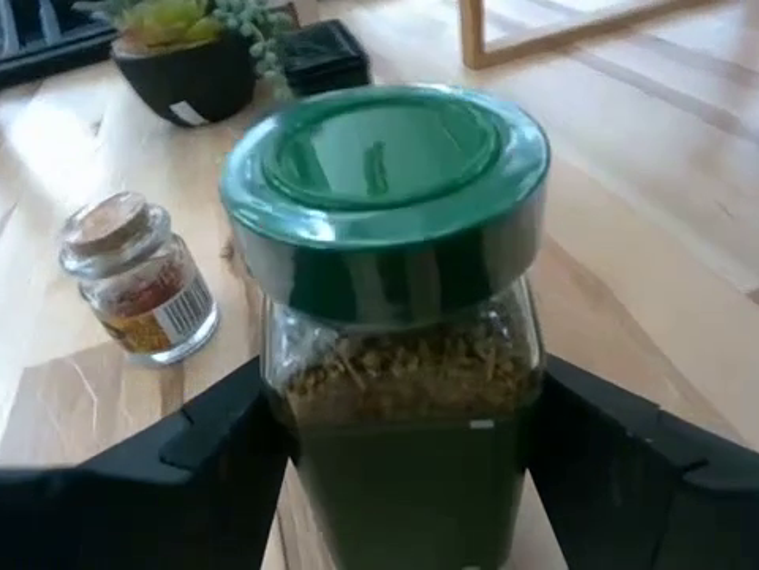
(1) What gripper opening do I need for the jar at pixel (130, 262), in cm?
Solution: 3.8
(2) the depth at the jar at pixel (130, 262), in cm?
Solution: 16.9
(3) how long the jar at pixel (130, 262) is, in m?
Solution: 0.062
